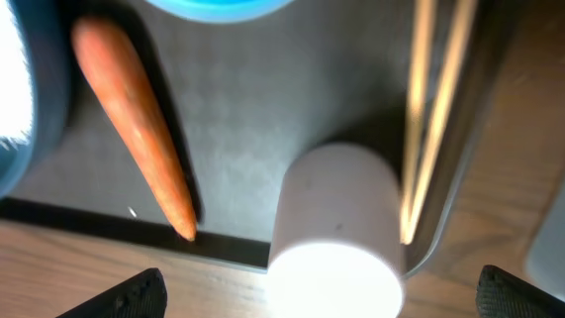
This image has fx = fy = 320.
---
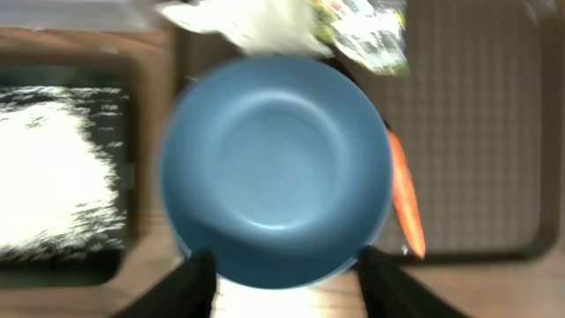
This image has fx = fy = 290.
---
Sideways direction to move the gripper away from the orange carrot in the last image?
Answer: left
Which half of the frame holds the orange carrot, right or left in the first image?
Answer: left
